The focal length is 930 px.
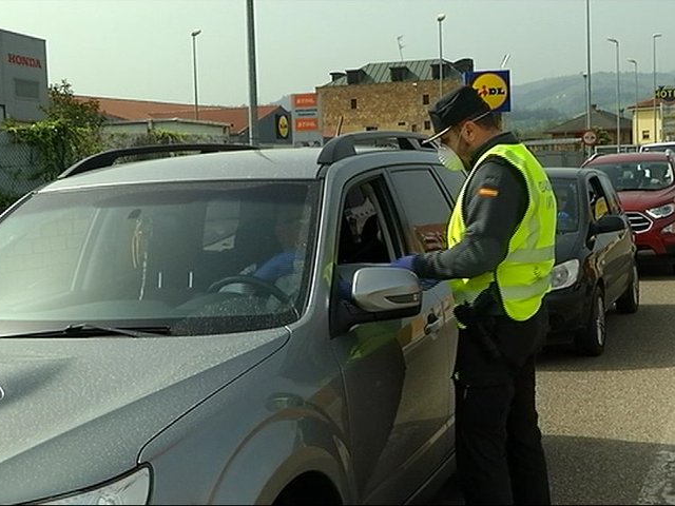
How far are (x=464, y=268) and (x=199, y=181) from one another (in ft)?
3.74

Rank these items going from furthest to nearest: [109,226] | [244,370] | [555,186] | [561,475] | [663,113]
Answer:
1. [663,113]
2. [555,186]
3. [561,475]
4. [109,226]
5. [244,370]

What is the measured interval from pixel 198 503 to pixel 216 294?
1210 mm

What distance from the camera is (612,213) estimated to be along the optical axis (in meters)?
10.1

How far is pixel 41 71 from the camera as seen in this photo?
4824 centimetres

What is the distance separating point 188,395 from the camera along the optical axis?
8.31ft

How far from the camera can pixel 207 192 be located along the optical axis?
369 cm

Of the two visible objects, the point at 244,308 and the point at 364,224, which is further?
the point at 364,224

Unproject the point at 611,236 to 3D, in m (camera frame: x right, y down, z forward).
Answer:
(2.73, -0.16, 9.23)

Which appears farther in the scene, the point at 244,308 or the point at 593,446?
the point at 593,446

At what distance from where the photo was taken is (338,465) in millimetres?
2896

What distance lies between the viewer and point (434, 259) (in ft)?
11.3

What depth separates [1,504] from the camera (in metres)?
2.13

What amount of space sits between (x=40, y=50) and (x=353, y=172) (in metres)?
47.9

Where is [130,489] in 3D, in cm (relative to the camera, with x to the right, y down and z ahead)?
(-48, 55, 218)

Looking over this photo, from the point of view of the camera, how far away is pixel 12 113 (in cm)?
4602

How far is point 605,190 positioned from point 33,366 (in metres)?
8.38

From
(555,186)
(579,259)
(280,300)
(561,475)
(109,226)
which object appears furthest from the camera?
(555,186)

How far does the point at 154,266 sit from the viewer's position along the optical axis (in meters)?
3.51

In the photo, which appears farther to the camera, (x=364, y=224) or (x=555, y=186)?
(x=555, y=186)

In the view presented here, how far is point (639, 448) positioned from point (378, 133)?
2.46 m

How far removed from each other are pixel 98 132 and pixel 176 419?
12.0m

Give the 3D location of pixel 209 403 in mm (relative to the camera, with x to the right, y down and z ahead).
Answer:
(-342, 402, 2504)
